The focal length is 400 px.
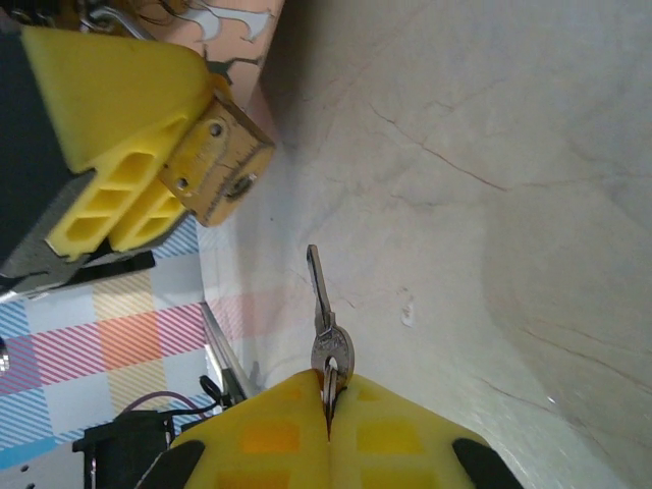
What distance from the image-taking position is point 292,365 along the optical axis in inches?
9.84

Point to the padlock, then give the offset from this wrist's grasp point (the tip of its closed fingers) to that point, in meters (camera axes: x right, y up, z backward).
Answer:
[219, 167], offset (-0.028, 0.055, -0.010)

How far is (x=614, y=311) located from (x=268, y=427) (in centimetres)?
6.5

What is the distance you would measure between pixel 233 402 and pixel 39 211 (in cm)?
39.6

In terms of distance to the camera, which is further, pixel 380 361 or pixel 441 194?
pixel 380 361

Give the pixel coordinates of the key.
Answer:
(323, 306)

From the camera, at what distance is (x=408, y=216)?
0.122 m

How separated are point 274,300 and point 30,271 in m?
0.173

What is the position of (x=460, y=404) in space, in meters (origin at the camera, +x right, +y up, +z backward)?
(0.039, -0.045, -0.112)

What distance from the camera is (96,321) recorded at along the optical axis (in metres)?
0.627

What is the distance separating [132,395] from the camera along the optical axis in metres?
0.677

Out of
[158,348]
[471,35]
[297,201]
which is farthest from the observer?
[158,348]

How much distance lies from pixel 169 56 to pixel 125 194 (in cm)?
3.8

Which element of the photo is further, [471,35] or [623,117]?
[471,35]

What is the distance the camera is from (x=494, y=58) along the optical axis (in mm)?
86

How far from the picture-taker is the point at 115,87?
0.092 m

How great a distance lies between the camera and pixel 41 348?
23.69 inches

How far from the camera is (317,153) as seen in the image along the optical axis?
6.89 inches

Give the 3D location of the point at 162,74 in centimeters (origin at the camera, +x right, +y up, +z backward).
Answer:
(-3.9, 4.2, -9.7)
